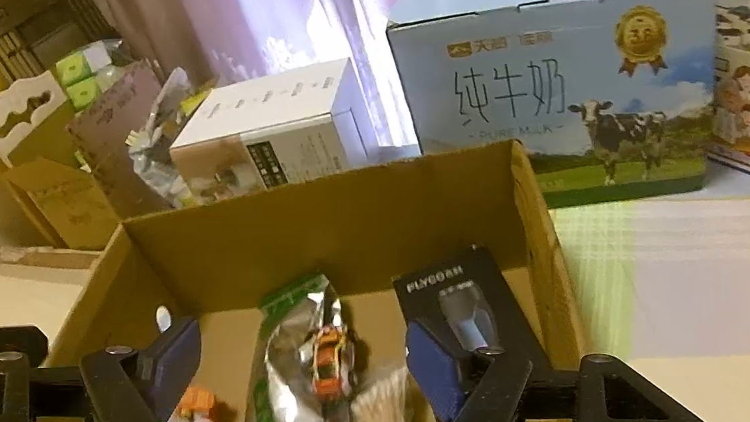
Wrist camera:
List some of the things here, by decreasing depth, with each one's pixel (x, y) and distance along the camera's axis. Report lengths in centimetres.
1. white cardboard box: [311, 122], 44.2 cm
2. orange toy car: [333, 353], 35.6 cm

